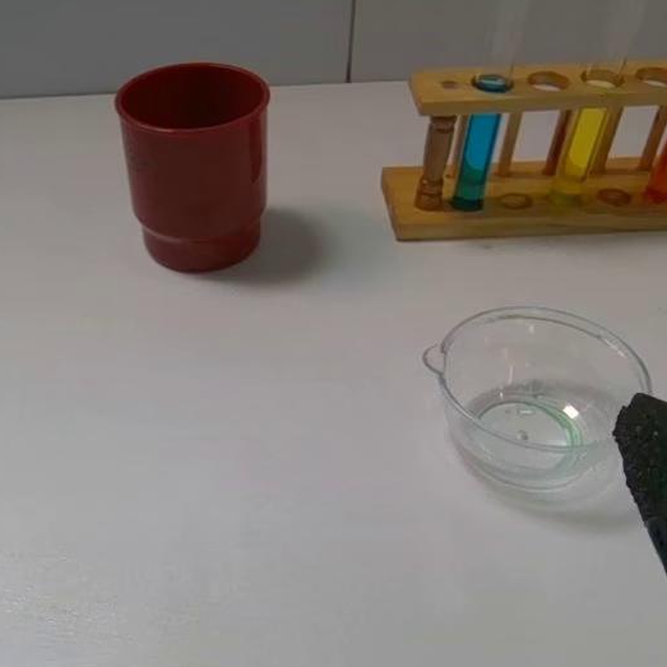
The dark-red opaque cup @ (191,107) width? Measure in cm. 7.3
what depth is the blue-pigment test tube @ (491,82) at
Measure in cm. 43.0
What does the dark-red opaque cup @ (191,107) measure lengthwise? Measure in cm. 11.5
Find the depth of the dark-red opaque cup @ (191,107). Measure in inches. 18.5
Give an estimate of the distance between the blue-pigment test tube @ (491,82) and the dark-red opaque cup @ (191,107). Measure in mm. 165
